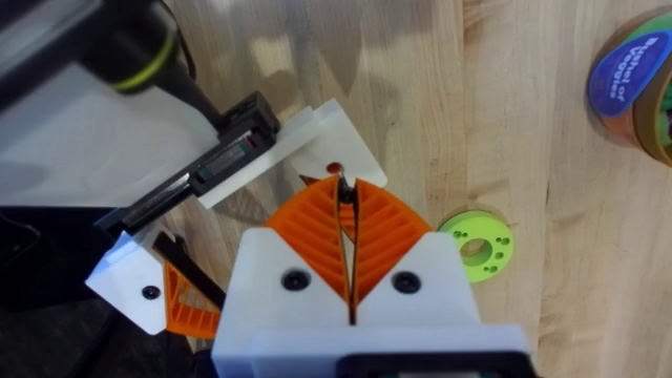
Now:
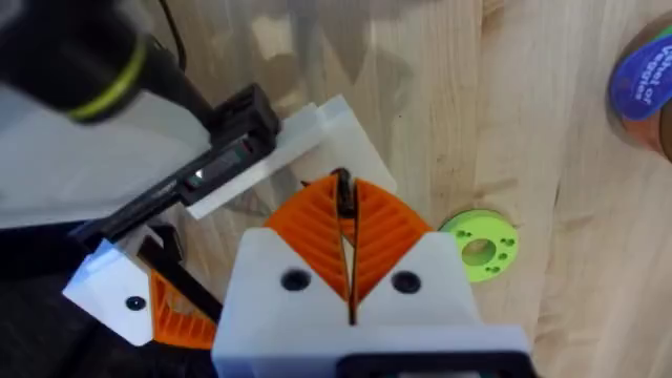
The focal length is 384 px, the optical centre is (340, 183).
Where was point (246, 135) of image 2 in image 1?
[249, 132]
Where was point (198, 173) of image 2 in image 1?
[208, 166]
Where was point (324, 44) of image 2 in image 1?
[319, 60]
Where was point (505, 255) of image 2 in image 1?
[501, 254]
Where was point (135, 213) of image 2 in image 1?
[152, 205]
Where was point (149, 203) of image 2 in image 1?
[164, 195]
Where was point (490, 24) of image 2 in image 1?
[472, 35]
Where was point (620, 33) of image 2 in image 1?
[592, 38]
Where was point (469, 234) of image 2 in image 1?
[466, 234]
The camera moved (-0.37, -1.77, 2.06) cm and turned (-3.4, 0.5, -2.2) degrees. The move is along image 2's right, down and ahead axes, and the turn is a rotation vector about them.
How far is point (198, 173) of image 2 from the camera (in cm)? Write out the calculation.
In image 1: (208, 166)
Lens distortion: small
Without the rotation = (208, 166) rotated by (3.4, -0.5, 2.2) degrees = (205, 138)
Disparity in y = 138 - 173 = -35 px
Pixels from centre = 138 - 183 = -45 px
Depth = (focal length * move down - pixels from centre * move ahead) / disparity = (384 * (-1.77) - (-45) * 2.06) / (-35) = (-679.68 - (-92.7)) / (-35) = -586.98 / (-35) = 16.8 cm
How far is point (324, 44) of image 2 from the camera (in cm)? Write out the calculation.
In image 1: (319, 60)
Lens distortion: small
Without the rotation = (319, 60) rotated by (3.4, -0.5, 2.2) degrees = (320, 33)
Disparity in y = 33 - 44 = -11 px
Pixels from centre = 33 - 183 = -150 px
Depth = (focal length * move down - pixels from centre * move ahead) / disparity = (384 * (-1.77) - (-150) * 2.06) / (-11) = (-679.68 - (-309)) / (-11) = -370.68 / (-11) = 33.7 cm
